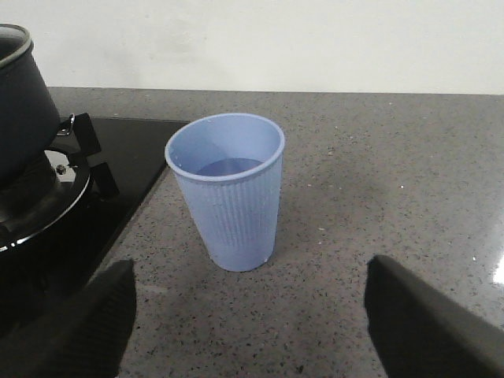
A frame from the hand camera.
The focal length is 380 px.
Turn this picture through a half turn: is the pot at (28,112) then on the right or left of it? Right.
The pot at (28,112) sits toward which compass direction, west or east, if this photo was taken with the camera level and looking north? West.
